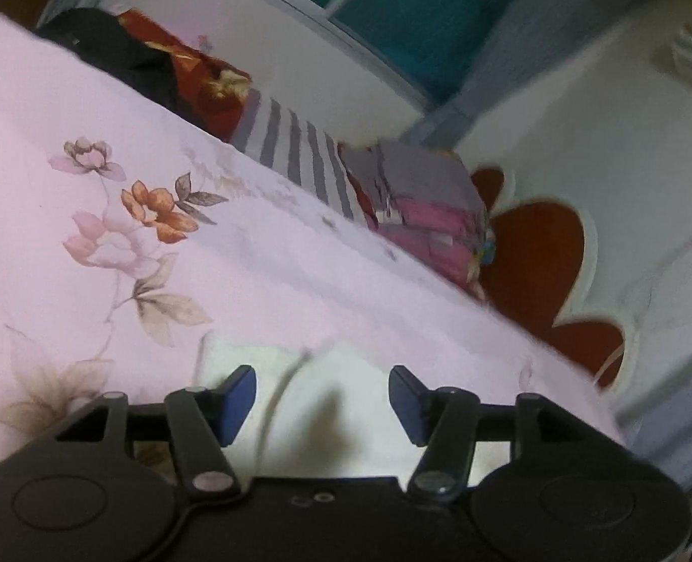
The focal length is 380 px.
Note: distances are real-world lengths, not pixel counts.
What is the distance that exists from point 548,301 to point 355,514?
151.7 centimetres

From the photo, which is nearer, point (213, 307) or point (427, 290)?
point (213, 307)

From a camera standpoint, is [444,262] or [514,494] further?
[444,262]

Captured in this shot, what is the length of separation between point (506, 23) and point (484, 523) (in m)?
2.05

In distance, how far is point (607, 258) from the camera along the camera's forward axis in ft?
4.12

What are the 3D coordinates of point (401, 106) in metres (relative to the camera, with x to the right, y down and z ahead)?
(0.292, -0.885, 1.743)

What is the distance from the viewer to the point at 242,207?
30.1cm

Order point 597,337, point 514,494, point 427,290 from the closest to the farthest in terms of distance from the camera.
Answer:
point 514,494 → point 427,290 → point 597,337

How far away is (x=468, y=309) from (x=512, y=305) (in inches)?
41.71

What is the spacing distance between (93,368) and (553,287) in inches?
60.32

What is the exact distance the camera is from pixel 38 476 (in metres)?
0.04

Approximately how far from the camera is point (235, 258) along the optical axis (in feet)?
0.84

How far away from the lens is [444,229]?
139.6 centimetres

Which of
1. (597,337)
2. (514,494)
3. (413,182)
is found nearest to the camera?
(514,494)

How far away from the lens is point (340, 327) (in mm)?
292

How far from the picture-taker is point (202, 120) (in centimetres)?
84.3

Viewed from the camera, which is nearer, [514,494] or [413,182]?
[514,494]

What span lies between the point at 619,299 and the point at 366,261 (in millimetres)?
1277

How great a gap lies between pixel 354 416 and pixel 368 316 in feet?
0.37

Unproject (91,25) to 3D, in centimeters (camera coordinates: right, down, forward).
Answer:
(-59.7, -62.0, 57.9)

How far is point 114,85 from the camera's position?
0.28 metres

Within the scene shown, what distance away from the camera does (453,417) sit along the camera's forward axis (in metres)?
0.09

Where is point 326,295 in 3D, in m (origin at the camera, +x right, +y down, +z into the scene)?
(-0.016, 0.012, 0.308)
